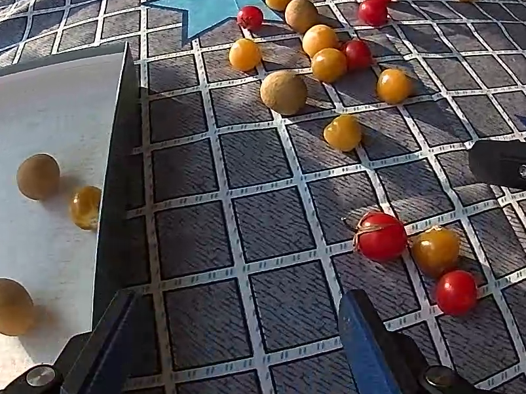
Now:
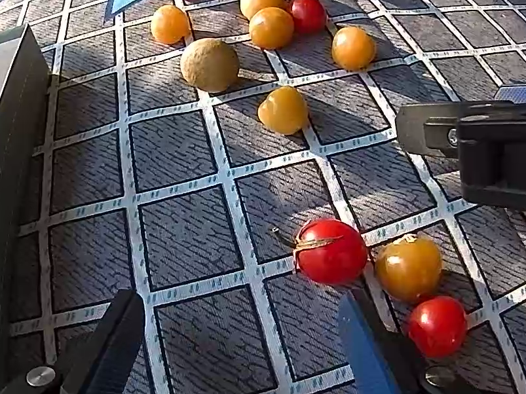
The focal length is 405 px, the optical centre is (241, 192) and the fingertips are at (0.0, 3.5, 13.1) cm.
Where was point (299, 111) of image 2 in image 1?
[355, 134]
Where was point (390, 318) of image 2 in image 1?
[421, 288]
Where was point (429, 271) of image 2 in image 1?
[451, 252]
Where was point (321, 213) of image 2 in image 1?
[373, 210]
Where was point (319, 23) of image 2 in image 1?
[365, 63]
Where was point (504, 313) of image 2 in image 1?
[504, 289]
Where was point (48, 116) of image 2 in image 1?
[142, 123]
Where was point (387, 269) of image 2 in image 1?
[421, 249]
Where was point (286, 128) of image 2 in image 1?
[344, 146]
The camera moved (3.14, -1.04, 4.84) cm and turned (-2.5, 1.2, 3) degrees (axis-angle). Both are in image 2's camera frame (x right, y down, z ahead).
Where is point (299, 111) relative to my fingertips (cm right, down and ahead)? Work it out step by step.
In image 1: (355, 134)
Lens distortion: too large to triangulate
Depth by eye: about 16.2 cm
Right of the camera = (x - centre x) * depth / focal length = (299 - 241) * 16.2 / 405 = 2.3 cm
Down from the camera = (y - centre y) * depth / focal length = (111 - 192) * 16.2 / 405 = -3.2 cm
From the fingertips = (right, down, depth) - fingertips = (2.3, -3.2, 16.2) - (0.0, 3.5, 13.1) = (2.3, -6.7, 3.1) cm
Between the fingers? no
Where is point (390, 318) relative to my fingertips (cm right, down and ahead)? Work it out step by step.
In image 1: (421, 288)
Lens distortion: significant, but it mostly cancels in the depth
Without the rotation = (421, 288) rotated by (2.5, -1.2, -3) degrees = (414, 260)
Parallax in y = 260 - 318 = -58 px
Pixels from centre = 260 - 192 = 68 px
Depth = (focal length * move down - pixels from centre * move ahead) / parallax = (405 * (-1.04) - 68 * 4.84) / (-58) = (-421.2 - 329.12) / (-58) = -750.32 / (-58) = 12.9 cm
Right of the camera: about 5.2 cm
Down from the camera: about 4.4 cm
From the fingertips = (right, down, depth) - fingertips = (5.2, 4.4, 12.9) - (0.0, 3.5, 13.1) = (5.2, 0.9, -0.2) cm
Between the fingers? no
